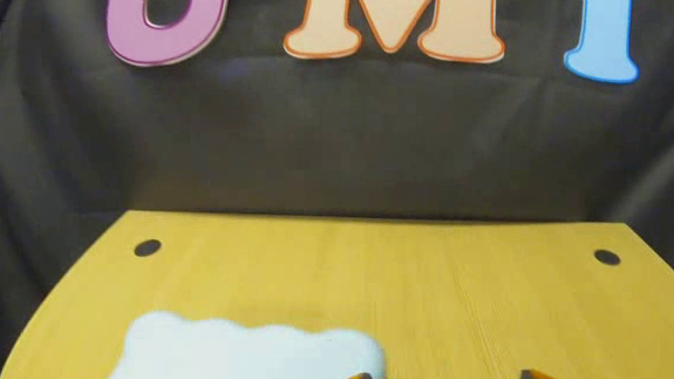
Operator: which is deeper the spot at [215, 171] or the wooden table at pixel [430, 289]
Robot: the spot at [215, 171]
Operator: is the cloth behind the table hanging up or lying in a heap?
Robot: hanging up
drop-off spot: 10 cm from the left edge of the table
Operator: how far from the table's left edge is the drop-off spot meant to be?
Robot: 10 cm
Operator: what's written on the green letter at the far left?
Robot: that letter is purple, not green
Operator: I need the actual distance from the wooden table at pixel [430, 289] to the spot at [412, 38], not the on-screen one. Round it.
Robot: 17 inches
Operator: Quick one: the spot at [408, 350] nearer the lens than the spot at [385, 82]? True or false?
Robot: true
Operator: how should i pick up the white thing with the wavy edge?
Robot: grip it gently by its edge and lift it slowly so it doesn't get squashed or bent.
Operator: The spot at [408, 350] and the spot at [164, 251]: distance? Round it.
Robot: 18 inches
